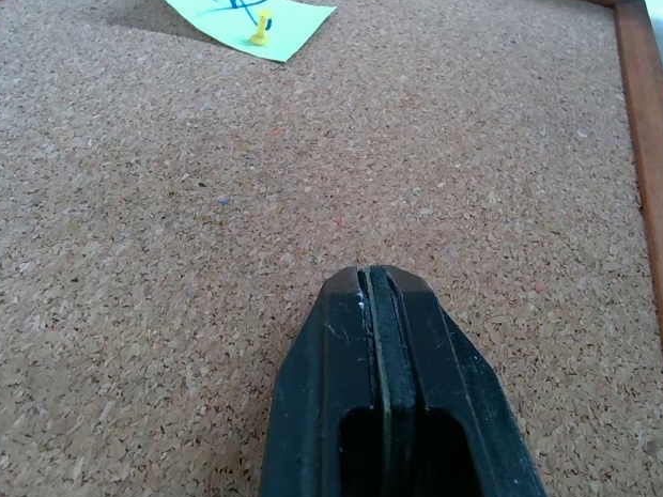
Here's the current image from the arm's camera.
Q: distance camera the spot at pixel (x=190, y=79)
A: Around 15.5 cm.
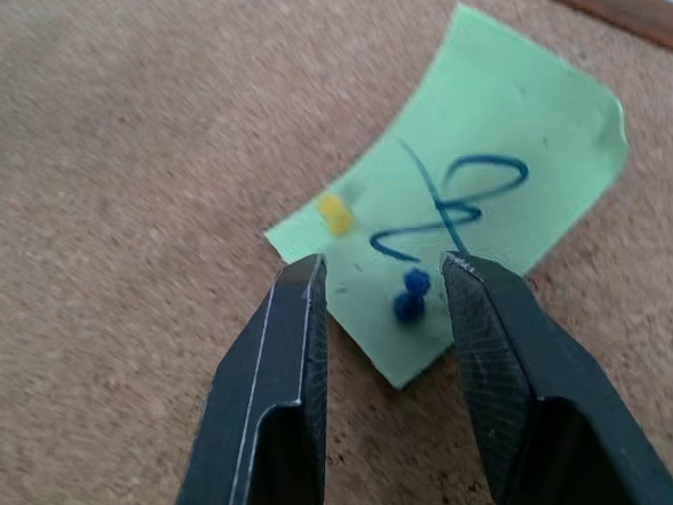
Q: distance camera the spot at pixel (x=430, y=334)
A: Around 10.1 cm.
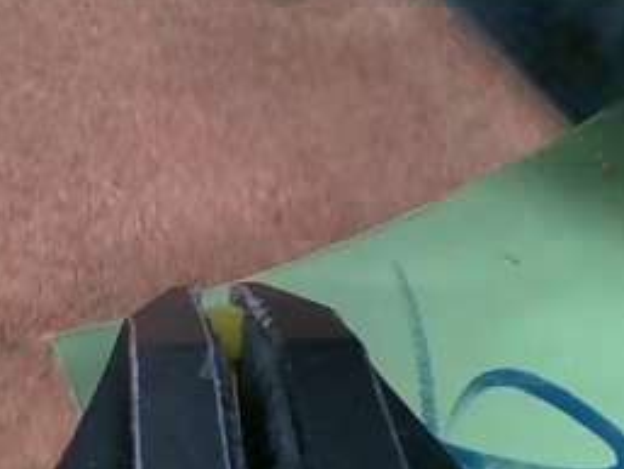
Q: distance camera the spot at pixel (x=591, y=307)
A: Around 13.1 cm.
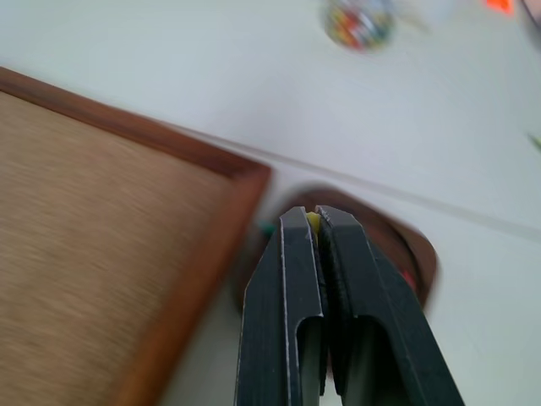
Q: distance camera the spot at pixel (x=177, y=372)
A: Around 14.5 cm.
